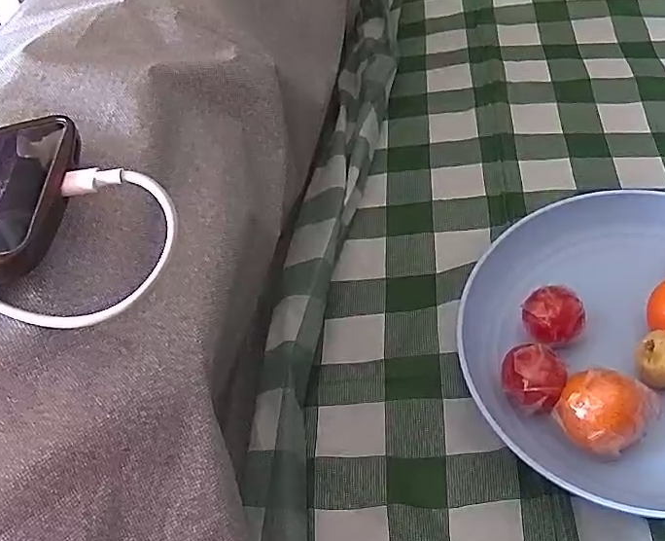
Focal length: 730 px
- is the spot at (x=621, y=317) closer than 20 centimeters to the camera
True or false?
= false
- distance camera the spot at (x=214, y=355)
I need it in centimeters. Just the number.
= 26.8
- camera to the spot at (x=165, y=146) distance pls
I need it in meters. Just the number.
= 0.308
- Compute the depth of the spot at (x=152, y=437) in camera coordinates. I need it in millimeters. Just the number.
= 236
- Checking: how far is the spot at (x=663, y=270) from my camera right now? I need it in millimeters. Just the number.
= 357
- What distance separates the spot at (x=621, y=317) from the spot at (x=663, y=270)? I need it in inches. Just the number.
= 1.6
